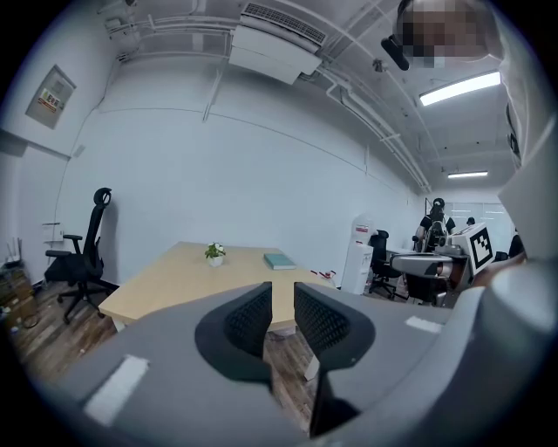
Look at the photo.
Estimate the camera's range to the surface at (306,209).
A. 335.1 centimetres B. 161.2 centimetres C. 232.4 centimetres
B
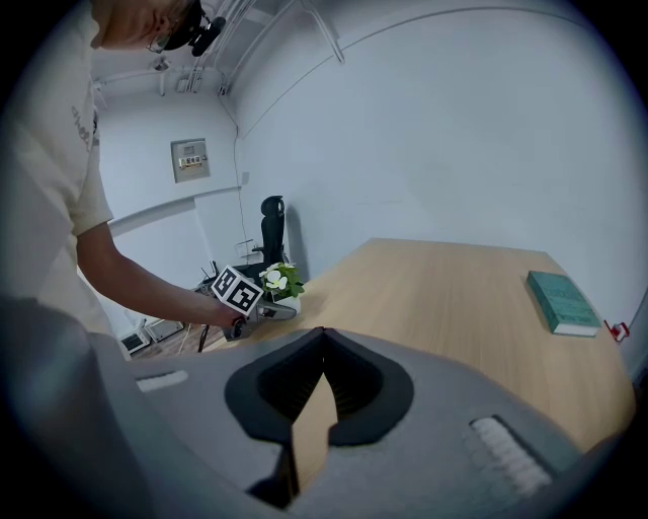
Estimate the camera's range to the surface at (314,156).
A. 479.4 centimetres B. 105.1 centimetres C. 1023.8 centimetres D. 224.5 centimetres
B
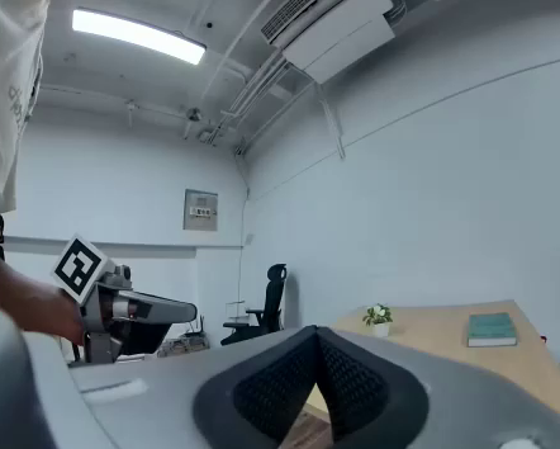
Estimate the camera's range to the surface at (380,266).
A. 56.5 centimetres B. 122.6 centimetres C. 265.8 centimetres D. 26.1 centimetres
B
